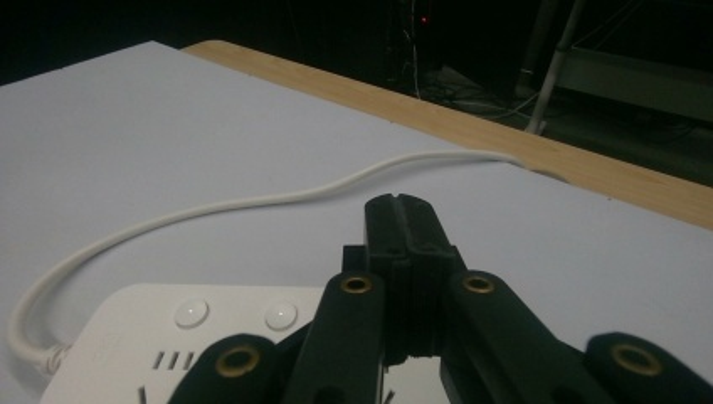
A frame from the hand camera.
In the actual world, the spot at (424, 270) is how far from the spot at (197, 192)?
24.7 cm

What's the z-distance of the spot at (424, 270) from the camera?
7.8 cm

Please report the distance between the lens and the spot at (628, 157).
153.0 cm

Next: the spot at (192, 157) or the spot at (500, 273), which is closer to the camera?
the spot at (500, 273)

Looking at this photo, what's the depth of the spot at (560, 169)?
34.6 cm

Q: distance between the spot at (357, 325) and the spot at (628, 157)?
187.9 cm

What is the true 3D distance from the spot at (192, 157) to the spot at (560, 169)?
33.9 cm

